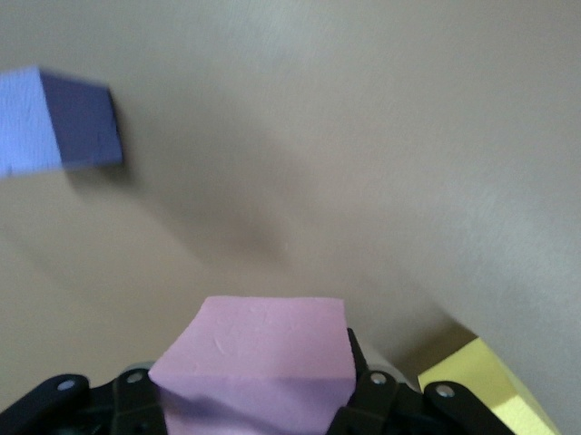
<question>Is the yellow block at pixel (495, 385) farther from the camera than the surface at (49, 275), or is it the other way around?</question>
<answer>the surface at (49, 275)</answer>
<question>Estimate depth: the purple cube at pixel (60, 118). (Unit: cm) Roughly is fine.</question>
<answer>approximately 22 centimeters</answer>
<question>Distance of the purple cube at pixel (60, 118) relative to the yellow block at pixel (495, 385), in cm? Roughly is fine.</question>
<answer>approximately 33 centimeters</answer>
<question>The surface at (356, 391) is how far from the camera, in cm? Roughly is fine.</question>
<answer>approximately 11 centimeters</answer>
<question>If I'm looking through this camera, how far away is the surface at (305, 43), in cm? Roughly is fine.</question>
<answer>approximately 24 centimeters</answer>
<question>The surface at (520, 403) vs the surface at (289, 365): is the first one farther from the camera?</question>
<answer>yes</answer>
<question>Q: distance between the surface at (49, 275) and the surface at (520, 403), in cm? Roughly is fine.</question>
<answer>approximately 38 centimeters</answer>
<question>Depth reading at the surface at (241, 91), in cm? Roughly is fine.</question>
<answer>approximately 25 centimeters</answer>
